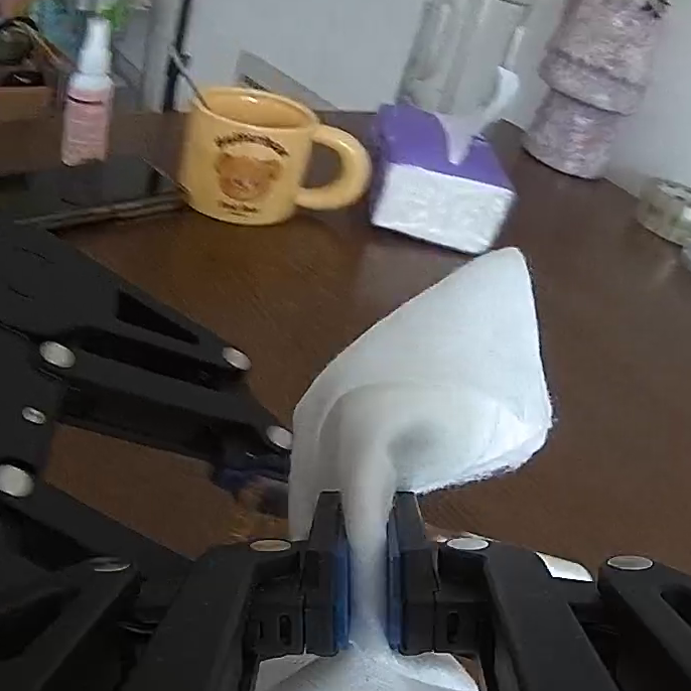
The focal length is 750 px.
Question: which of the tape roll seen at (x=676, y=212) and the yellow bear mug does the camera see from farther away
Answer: tape roll

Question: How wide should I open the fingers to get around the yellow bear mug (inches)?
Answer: 5.5

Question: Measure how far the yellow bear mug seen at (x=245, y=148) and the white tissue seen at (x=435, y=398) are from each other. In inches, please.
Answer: 15.9

